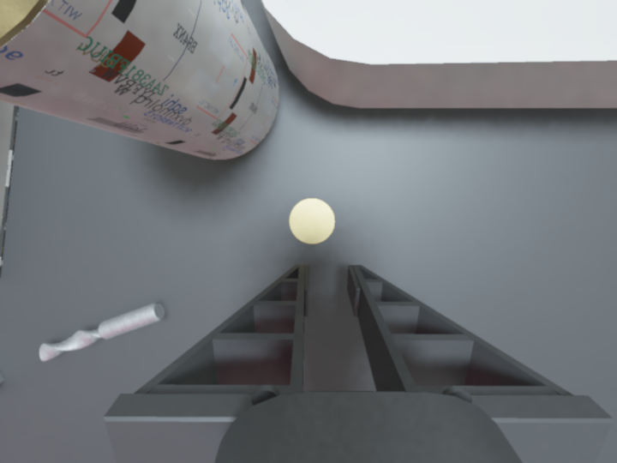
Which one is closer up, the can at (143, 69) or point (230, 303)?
The can at (143, 69).

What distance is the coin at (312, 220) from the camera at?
15.8 cm.

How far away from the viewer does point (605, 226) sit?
14.5 cm.

